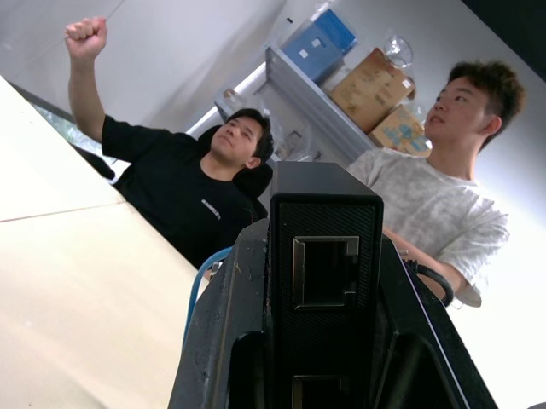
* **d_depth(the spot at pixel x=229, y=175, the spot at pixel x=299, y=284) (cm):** 99.4
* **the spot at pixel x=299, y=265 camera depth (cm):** 6.5
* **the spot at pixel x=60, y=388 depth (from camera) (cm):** 23.6
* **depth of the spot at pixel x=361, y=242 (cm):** 6.5
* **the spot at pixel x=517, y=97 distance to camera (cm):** 90.1
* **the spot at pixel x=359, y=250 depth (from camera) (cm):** 6.5
